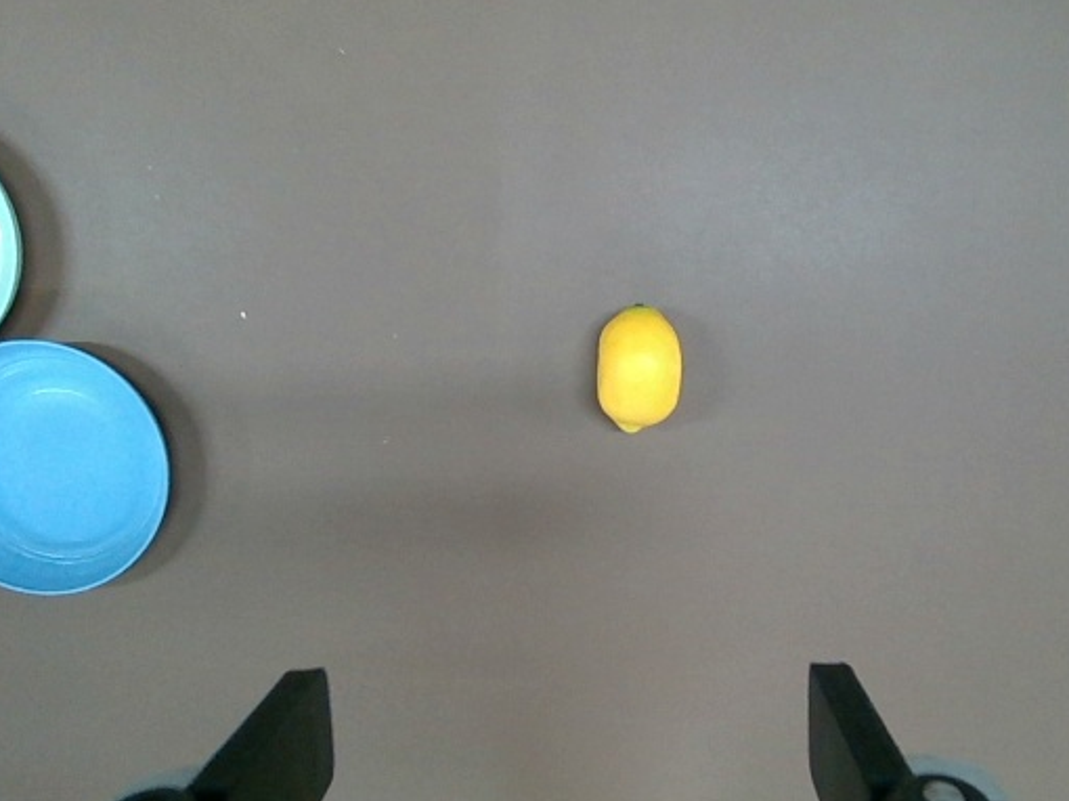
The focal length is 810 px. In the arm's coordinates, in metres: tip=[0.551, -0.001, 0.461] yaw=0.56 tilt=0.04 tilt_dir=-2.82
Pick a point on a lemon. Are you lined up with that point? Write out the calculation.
Lemon: pixel (640, 372)
Where the gripper would land: (623, 408)
Error right in the picture ~ 0.012 m
Error up in the picture ~ 0.025 m
Picture right, in the arm's axes = (cos(yaw), sin(yaw)) = (cos(0.56), sin(0.56)) = (0.847, 0.531)
Picture up, in the arm's axes = (-sin(yaw), cos(yaw)) = (-0.531, 0.847)
Move = error right * picture right + error up * picture up = 0.012 * (0.847, 0.531) + 0.025 * (-0.531, 0.847) = (-0.003, 0.028) m
Target = tip + move = (0.551, -0.001) + (-0.003, 0.028) = (0.548, 0.027) m
Distance to move = sqrt((-0.003)**2 + 0.028**2) = 0.028 m
Lined up (within 0.02 m)? 0.028 >= 0.02, so no
